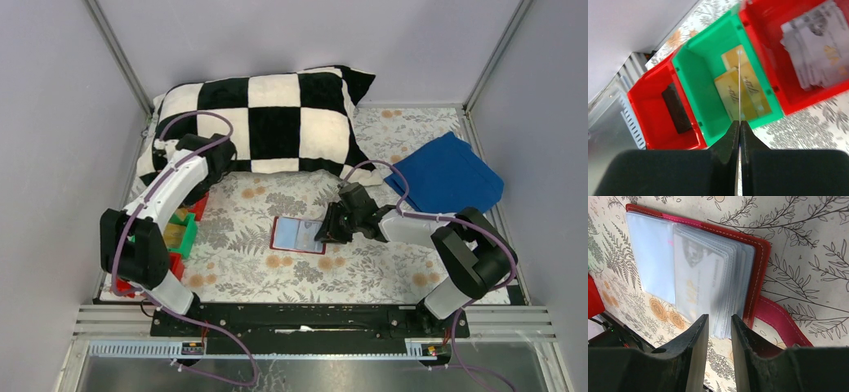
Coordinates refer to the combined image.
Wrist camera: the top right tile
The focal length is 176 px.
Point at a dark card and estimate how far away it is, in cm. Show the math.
Pixel: (676, 108)
Endpoints: (667, 87), (685, 132)
Size in the image = √((685 − 667)² + (132 − 87)²) = 48 px
Physical size ≈ 9.6 cm
Distance from the camera = focal length × physical size ÷ size in the image = 176 × 9.6 ÷ 48 = 35.2 cm
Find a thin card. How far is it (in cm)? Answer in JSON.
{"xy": [738, 89], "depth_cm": 29.5}
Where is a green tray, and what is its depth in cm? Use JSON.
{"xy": [700, 89], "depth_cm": 27.6}
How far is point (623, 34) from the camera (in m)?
0.338
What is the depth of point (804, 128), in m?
0.276
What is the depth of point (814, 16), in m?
0.234
